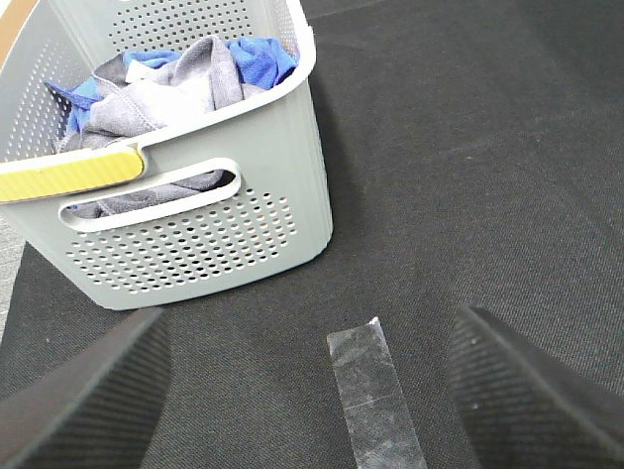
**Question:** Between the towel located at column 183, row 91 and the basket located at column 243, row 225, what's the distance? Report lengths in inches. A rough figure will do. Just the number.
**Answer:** 6

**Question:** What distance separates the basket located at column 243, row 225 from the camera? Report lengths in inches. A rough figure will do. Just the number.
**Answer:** 15

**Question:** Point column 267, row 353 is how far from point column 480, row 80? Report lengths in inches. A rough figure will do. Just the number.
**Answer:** 15

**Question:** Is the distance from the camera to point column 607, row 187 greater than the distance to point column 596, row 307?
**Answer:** Yes

